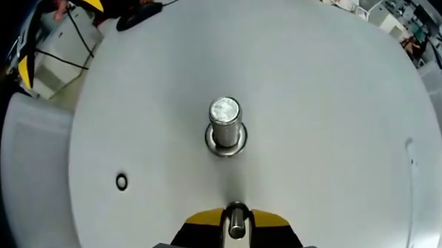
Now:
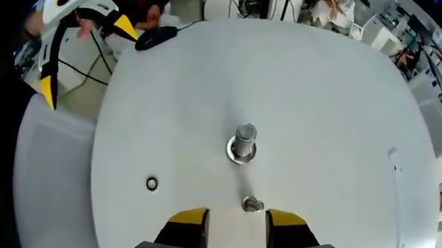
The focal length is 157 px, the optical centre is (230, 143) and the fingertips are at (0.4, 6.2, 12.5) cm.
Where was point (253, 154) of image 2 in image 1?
[243, 143]
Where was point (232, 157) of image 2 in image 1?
[214, 148]
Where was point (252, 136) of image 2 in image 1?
[232, 119]
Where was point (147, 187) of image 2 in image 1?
[117, 186]
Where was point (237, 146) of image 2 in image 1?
[218, 134]
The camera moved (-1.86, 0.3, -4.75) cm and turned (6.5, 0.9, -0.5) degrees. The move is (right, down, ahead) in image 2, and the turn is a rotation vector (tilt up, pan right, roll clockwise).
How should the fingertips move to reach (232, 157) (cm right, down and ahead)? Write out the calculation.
Same point in image 1: (214, 148)
Lens distortion: small
Corrected for the turn = (214, 148) rotated by (-6.5, -0.9, 0.5) degrees = (211, 166)
Parallax in x = 211 − 232 = -21 px
Pixels from centre = 211 − 230 = -19 px
Depth = (focal length × move right − pixels from centre × move ahead) / parallax = (157 × (-1.86) − (-19) × (-4.75)) / (-21) = (-292.02 − 90.25) / (-21) = -382.27 / (-21) = 18.2 cm
Right of the camera = (x − centre x) × depth / focal length = (232 − 230) × 18.2 / 157 = 0.2 cm
Down from the camera = (y − centre y) × depth / focal length = (157 − 143) × 18.2 / 157 = 1.6 cm
Offset = (right, down, depth) − fingertips = (0.2, 1.6, 18.2) − (0.4, 6.2, 12.5) = (-0.2, -4.6, 5.7) cm
Would the fingertips close on that exact spot? no
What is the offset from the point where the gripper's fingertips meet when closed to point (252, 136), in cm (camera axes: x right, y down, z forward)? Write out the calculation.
Same point in image 1: (232, 119)
Lens distortion: small
Corrected for the turn = (232, 119) rotated by (-6.5, -0.9, 0.5) degrees = (230, 137)
Parallax in x = 230 − 252 = -22 px
Pixels from centre = 230 − 230 = 0 px
Depth = (focal length × move right − pixels from centre × move ahead) / parallax = (157 × (-1.86) − 0 × (-4.75)) / (-22) = (-292.02 − 0) / (-22) = -292.02 / (-22) = 13.3 cm
Right of the camera = (x − centre x) × depth / focal length = (252 − 230) × 13.3 / 157 = 1.9 cm
Down from the camera = (y − centre y) × depth / focal length = (136 − 143) × 13.3 / 157 = -0.6 cm
Offset = (right, down, depth) − fingertips = (1.9, -0.6, 13.3) − (0.4, 6.2, 12.5) = (1.5, -6.8, 0.8) cm
Would the fingertips close on that exact spot? no
